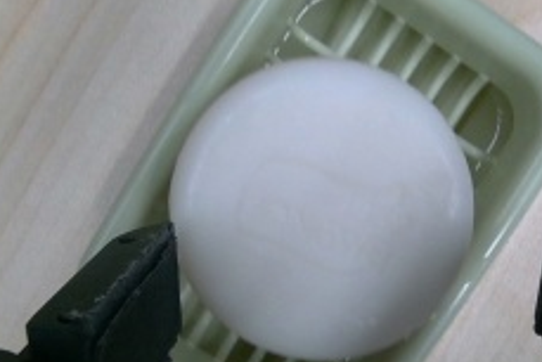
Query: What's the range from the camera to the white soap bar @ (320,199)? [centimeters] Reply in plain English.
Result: The white soap bar @ (320,199) appears at a camera distance of 10.5cm.
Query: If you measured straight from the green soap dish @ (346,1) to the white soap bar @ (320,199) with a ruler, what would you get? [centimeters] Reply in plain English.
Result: The green soap dish @ (346,1) and the white soap bar @ (320,199) are 6.8cm apart.
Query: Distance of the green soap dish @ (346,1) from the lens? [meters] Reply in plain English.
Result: Seen from the camera, the green soap dish @ (346,1) lies at a depth of 0.141m.
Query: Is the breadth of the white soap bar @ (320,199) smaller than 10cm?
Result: Yep
